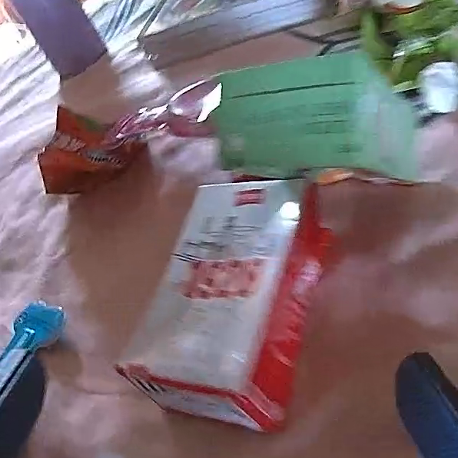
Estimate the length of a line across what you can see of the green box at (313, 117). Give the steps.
Physical size: about 3.5 cm
Opposite edges: (313, 175), (315, 56)
Size in the image = sqrt((315 - 313)^2 + (175 - 56)^2) = 119 px
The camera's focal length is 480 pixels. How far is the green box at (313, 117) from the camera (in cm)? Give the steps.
Depth = focal length * physical size / size in the image = 480 * 3.5 / 119 = 14.1 cm
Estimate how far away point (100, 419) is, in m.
0.172
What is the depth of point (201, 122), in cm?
21.7
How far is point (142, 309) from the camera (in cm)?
20.4
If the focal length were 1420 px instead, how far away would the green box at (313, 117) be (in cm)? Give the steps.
Depth = focal length * physical size / size in the image = 1420 * 3.5 / 119 = 41.8 cm
